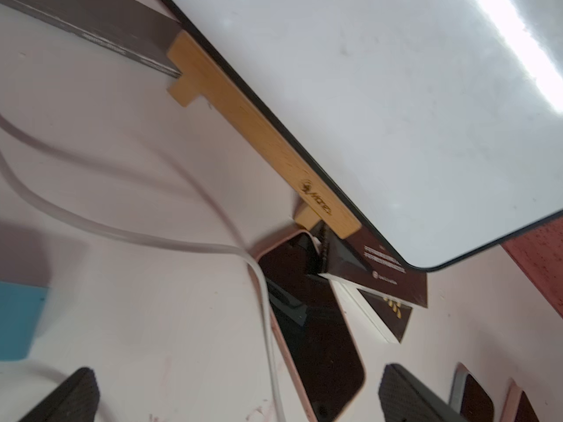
the whiteboard observed depth (centimetres): 18.8
the phone at (316, 344) camera distance (centimetres): 25.6
real length of the phone at (316, 344) (centimetres): 14.9
